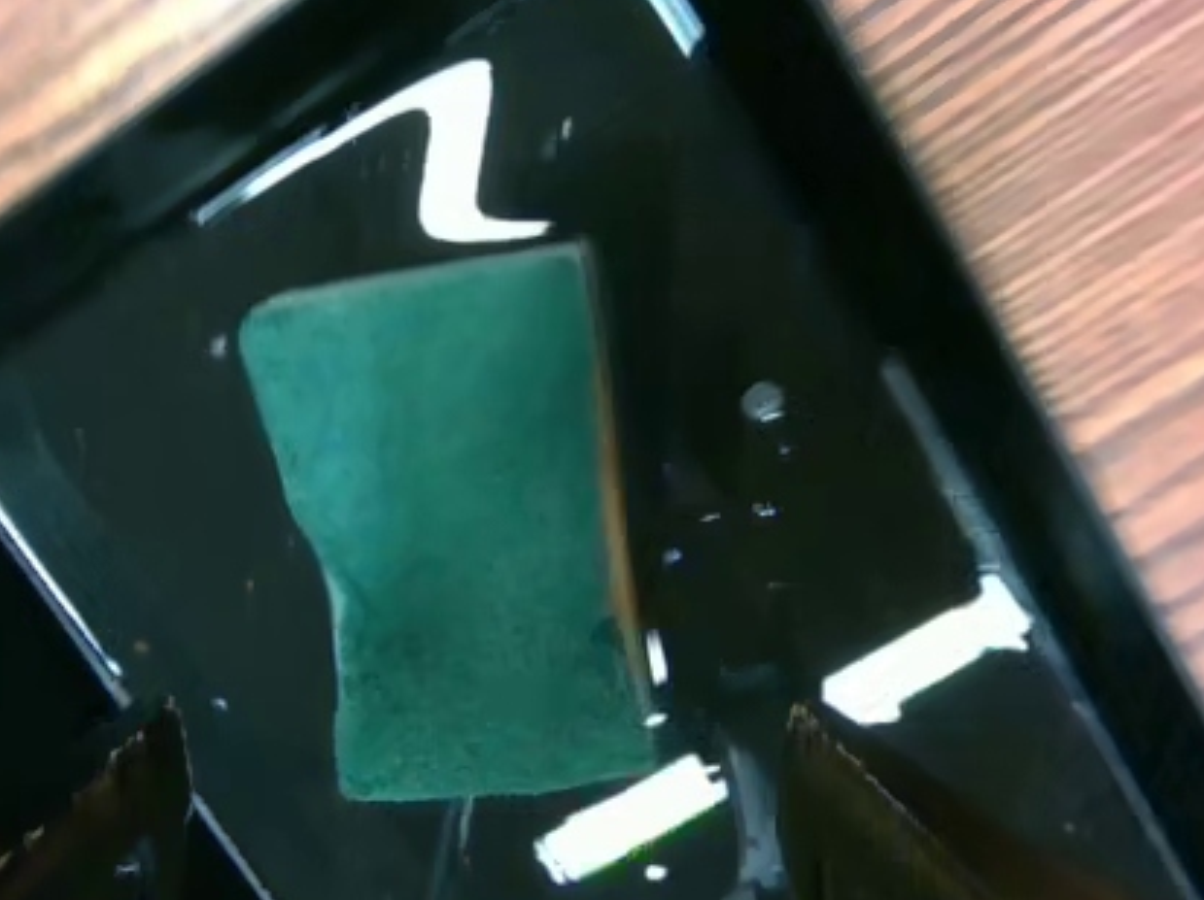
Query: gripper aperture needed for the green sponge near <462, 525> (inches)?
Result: 1.9 in
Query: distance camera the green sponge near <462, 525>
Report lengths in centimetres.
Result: 15.4 cm
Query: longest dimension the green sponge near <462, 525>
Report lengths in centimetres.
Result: 9.0 cm
